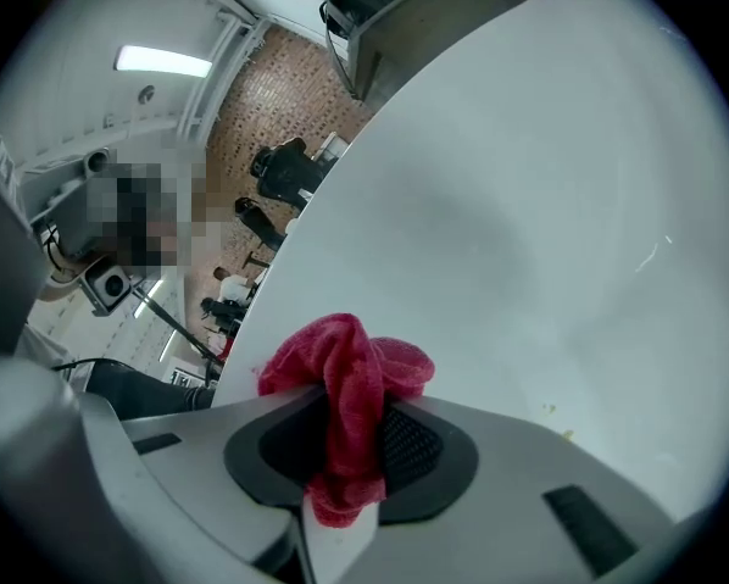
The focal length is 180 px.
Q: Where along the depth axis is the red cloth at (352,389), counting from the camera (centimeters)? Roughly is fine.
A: 8 centimeters.
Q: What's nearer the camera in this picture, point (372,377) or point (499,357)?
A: Point (372,377).
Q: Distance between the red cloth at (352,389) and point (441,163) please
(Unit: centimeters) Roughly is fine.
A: 26 centimeters.
